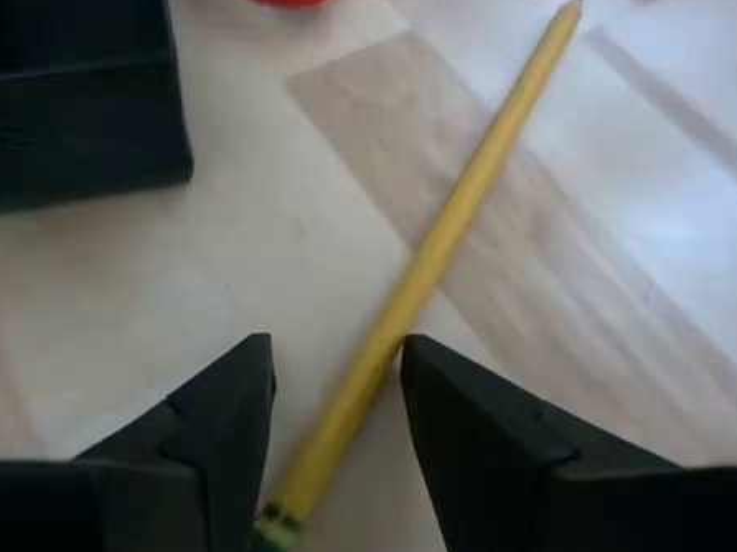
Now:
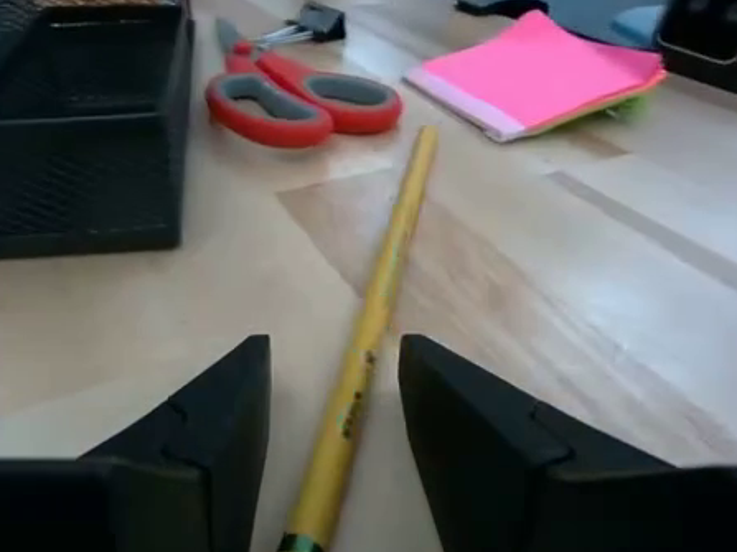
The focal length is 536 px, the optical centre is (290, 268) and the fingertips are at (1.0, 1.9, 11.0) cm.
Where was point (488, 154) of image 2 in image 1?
[520, 0]
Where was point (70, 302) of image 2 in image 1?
[72, 265]
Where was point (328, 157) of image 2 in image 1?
[339, 10]
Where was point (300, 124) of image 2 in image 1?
out of view
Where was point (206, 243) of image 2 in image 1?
[220, 173]
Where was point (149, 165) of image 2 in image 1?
[145, 107]
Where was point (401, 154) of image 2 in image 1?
[421, 8]
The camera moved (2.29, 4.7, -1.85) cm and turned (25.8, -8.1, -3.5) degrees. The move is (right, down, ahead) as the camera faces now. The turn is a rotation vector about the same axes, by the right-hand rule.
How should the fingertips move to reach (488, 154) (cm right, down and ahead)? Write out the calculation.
In image 1: (520, 0)
Lens distortion: small
Corrected for the turn = (520, 0) rotated by (-25.8, 8.1, 3.5) degrees = (595, 268)
Parallax in y = 268 - 154 = 114 px
Pixels from centre = 268 - 268 = 0 px
Depth = (focal length * move down - pixels from centre * move ahead) / parallax = (536 * 4.7 - 0 * (-1.85)) / 114 = (2519.2 - 0) / 114 = 2519.2 / 114 = 22.1 cm
Right of the camera = (x - centre x) * depth / focal length = (488 - 290) * 22.1 / 536 = 8.2 cm
Down from the camera = (y - centre y) * depth / focal length = (154 - 268) * 22.1 / 536 = -4.7 cm
Offset = (right, down, depth) - fingertips = (8.2, -4.7, 22.1) - (1.0, 1.9, 11.0) = (7.2, -6.6, 11.1) cm
Between the fingers? no
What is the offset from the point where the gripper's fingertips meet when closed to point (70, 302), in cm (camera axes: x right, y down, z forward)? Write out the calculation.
In image 1: (72, 265)
Lens distortion: small
Corrected for the turn = (72, 265) rotated by (-25.8, 8.1, 3.5) degrees = (133, 505)
Parallax in y = 505 - 302 = 203 px
Pixels from centre = 505 - 268 = 237 px
Depth = (focal length * move down - pixels from centre * move ahead) / parallax = (536 * 4.7 - 237 * (-1.85)) / 203 = (2519.2 - (-438.45)) / 203 = 2957.65 / 203 = 14.6 cm
Right of the camera = (x - centre x) * depth / focal length = (70 - 290) * 14.6 / 536 = -6.0 cm
Down from the camera = (y - centre y) * depth / focal length = (302 - 268) * 14.6 / 536 = 0.9 cm
Offset = (right, down, depth) - fingertips = (-6.0, 0.9, 14.6) - (1.0, 1.9, 11.0) = (-7.0, -1.0, 3.6) cm
Between the fingers? no
